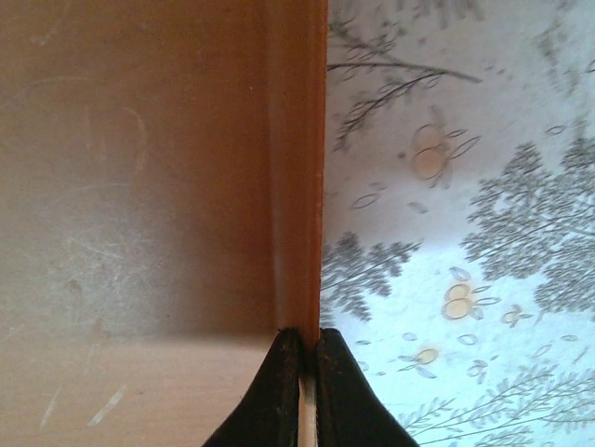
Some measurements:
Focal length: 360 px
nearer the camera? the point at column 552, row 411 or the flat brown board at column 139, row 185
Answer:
The flat brown board at column 139, row 185.
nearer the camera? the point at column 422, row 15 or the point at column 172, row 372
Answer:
The point at column 422, row 15.
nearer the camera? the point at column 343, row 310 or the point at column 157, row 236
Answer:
The point at column 157, row 236.
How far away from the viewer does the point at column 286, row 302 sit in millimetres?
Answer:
112 mm.
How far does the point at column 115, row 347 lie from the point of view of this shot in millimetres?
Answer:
115 mm.
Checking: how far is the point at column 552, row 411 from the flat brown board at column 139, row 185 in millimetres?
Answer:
207 mm.
